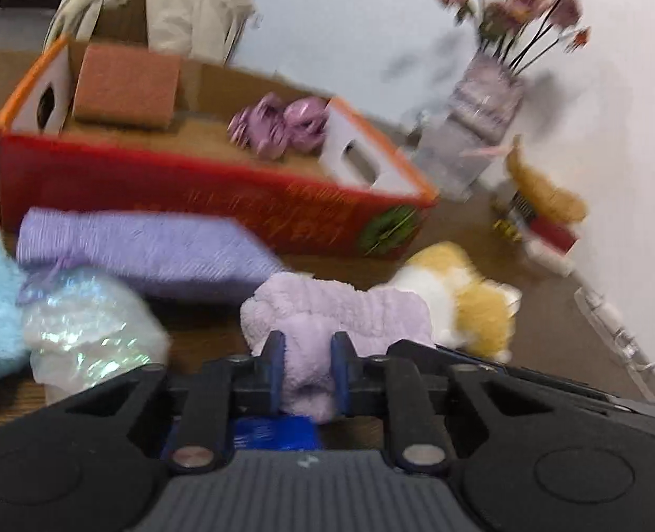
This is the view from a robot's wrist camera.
- Compare the spot at <559, 238> with the spot at <553, 332>: which one is closer to the camera?
- the spot at <553, 332>
- What distance is the spot at <250, 130> from the camera at?
- approximately 37.5 cm
- Depth reading at the spot at <550, 216>?
- approximately 53.3 cm
- Which of the spot at <221, 56> or the spot at <114, 121> is the shorter distance from the camera?
- the spot at <114, 121>
- How much distance separates the camera from the spot at <547, 333>?
- approximately 40.2 cm
- Tell me how far it is between the spot at <250, 130> and the spot at <550, 216>.
- approximately 45.2 cm
